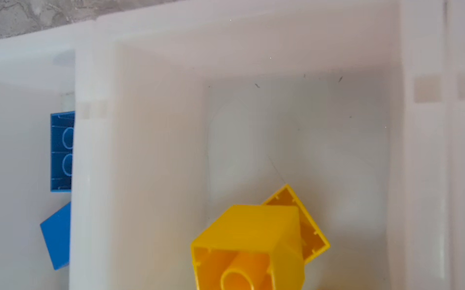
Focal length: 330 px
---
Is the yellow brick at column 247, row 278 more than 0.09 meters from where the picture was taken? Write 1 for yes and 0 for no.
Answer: 1
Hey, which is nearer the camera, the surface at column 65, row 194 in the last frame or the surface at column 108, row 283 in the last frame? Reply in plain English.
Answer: Pretty sure it's the surface at column 108, row 283 in the last frame.
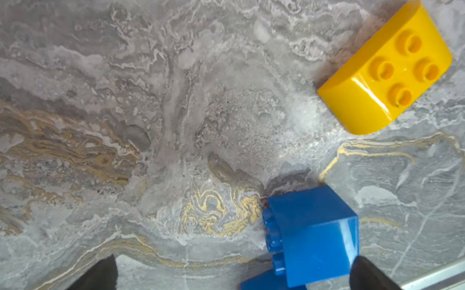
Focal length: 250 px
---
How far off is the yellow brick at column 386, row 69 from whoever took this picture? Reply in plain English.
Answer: 0.115 meters, roughly.
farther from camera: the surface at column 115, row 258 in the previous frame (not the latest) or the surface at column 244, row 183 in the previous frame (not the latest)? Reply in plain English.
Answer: The more distant is the surface at column 244, row 183 in the previous frame (not the latest).
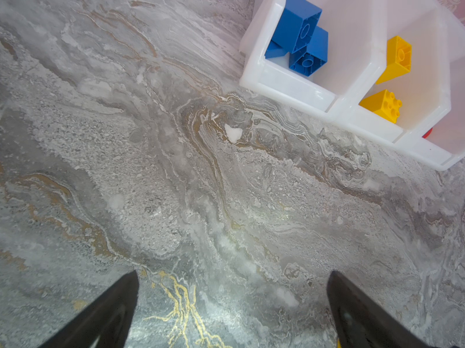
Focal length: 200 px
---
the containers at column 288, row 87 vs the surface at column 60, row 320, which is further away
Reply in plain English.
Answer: That's the containers at column 288, row 87.
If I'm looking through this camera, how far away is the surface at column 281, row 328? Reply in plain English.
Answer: Roughly 0.213 meters from the viewpoint.
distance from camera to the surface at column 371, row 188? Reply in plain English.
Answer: 0.288 meters from the camera.
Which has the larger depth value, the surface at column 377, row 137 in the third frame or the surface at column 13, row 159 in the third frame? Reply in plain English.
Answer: the surface at column 377, row 137 in the third frame
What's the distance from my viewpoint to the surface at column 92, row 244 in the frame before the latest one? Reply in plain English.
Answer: 0.149 meters from the camera.
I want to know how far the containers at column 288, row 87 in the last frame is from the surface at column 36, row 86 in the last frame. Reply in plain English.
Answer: roughly 0.216 meters
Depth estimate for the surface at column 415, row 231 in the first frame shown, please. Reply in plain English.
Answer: It's 0.087 meters away.
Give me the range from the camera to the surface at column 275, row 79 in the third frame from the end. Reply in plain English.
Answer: About 0.180 meters from the camera.
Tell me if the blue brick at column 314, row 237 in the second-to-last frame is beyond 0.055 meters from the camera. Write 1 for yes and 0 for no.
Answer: 1
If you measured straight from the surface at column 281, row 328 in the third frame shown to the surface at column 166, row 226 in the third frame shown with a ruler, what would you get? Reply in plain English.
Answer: About 0.161 meters.
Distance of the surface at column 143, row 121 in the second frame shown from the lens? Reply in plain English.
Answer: Maybe 0.131 meters.
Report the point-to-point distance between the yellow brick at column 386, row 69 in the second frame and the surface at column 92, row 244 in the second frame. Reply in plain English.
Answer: About 0.182 meters, straight-line.
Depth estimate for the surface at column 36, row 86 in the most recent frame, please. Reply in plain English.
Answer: 0.153 meters or so.
